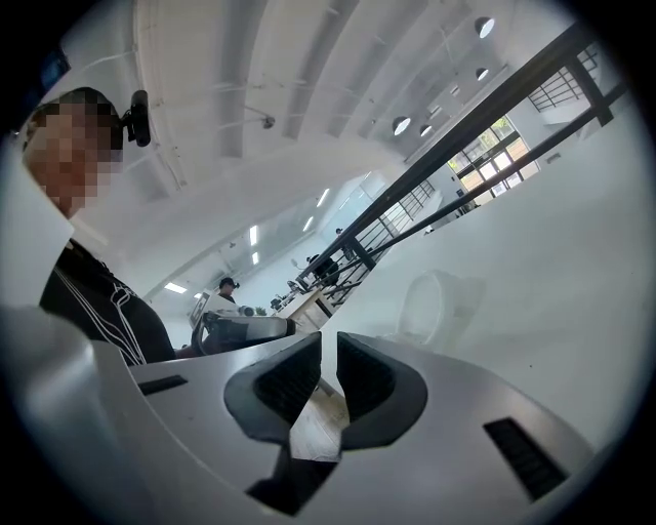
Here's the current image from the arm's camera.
Point 469,303 is at a depth of 0.2 m.
From the lens, point 349,147 is about 4.5 m away.
The additional distance from the camera to point 366,163, beyond point 201,167, is 2.5 m.
The image puts point 214,142 at a depth of 2.1 m.
The scene depth at point 446,183 is 5.9 m.
The distance between the lens and point 363,192 is 6.4 m.
The vector from point 201,167 to point 446,183 has a length of 9.1 m.
